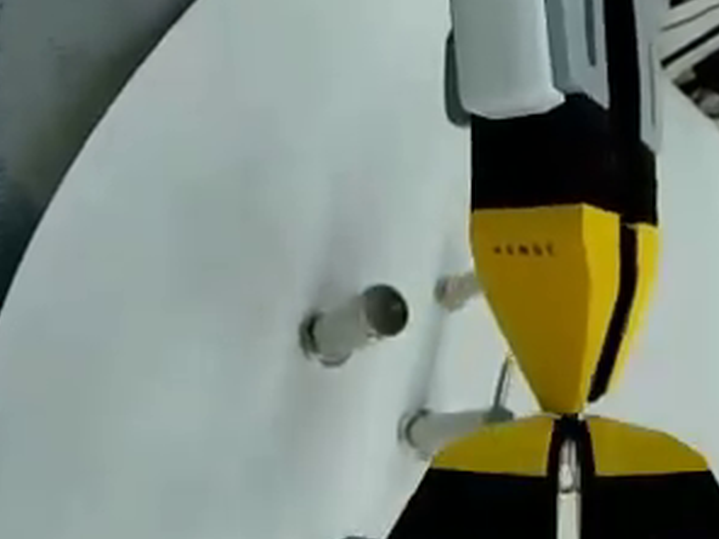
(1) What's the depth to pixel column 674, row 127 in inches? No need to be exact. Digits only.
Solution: 19
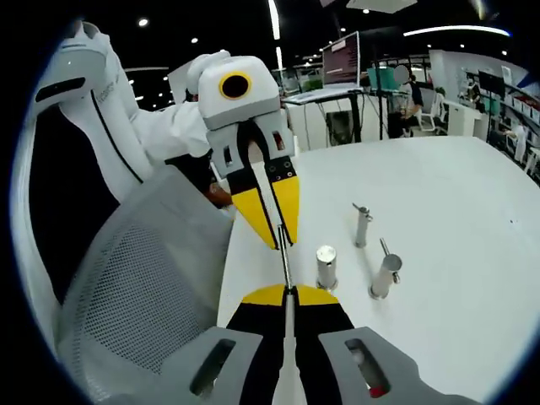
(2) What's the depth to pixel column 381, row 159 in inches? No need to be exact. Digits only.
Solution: 16
